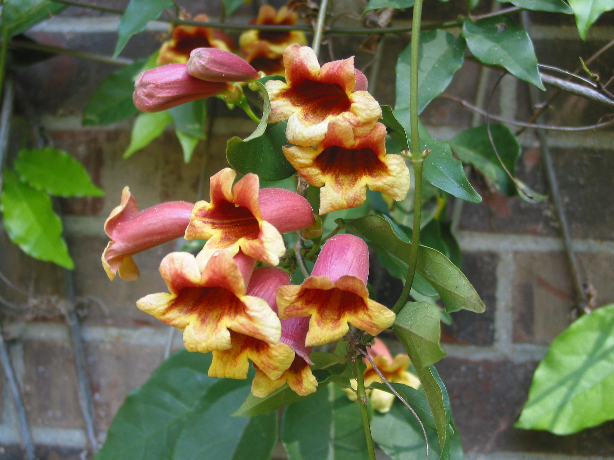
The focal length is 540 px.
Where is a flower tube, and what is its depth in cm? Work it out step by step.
Pixel: (211, 301)
Edge pixels: (146, 296), (280, 325)
Size in the image = sqrt((280 - 146)^2 + (325 - 296)^2) = 137 px
True size ≈ 4.4 cm
Distance from the camera = focal length * true size / size in the image = 540 * 4.4 / 137 = 17.3 cm
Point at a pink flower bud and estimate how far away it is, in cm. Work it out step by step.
Pixel: (171, 88)
Edge pixels: (134, 91), (231, 85)
Size in the image = sqrt((231 - 134)^2 + (91 - 85)^2) = 97 px
True size ≈ 3.8 cm
Distance from the camera = focal length * true size / size in the image = 540 * 3.8 / 97 = 21.2 cm
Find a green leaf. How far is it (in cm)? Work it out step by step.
Pixel: (425, 262)
Edge pixels: (337, 219), (484, 309)
Size in the image = sqrt((484 - 337)^2 + (309 - 219)^2) = 172 px
True size ≈ 6.2 cm
Distance from the camera = focal length * true size / size in the image = 540 * 6.2 / 172 = 19.5 cm
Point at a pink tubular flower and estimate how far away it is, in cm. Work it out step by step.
Pixel: (247, 217)
Edge pixels: (191, 219), (312, 215)
Size in the image = sqrt((312 - 191)^2 + (219 - 215)^2) = 121 px
True size ≈ 4.3 cm
Distance from the camera = focal length * true size / size in the image = 540 * 4.3 / 121 = 19.2 cm
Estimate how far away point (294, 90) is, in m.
0.20
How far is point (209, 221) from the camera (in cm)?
19.2
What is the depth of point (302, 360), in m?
0.19
